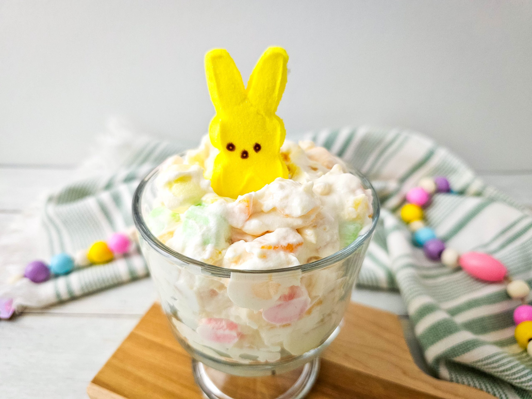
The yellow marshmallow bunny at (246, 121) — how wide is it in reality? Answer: 2.7 cm
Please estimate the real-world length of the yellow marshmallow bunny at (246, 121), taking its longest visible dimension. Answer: 5.5 cm
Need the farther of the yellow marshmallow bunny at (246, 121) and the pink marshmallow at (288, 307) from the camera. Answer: The yellow marshmallow bunny
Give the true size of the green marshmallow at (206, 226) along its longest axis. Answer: 1.7 cm
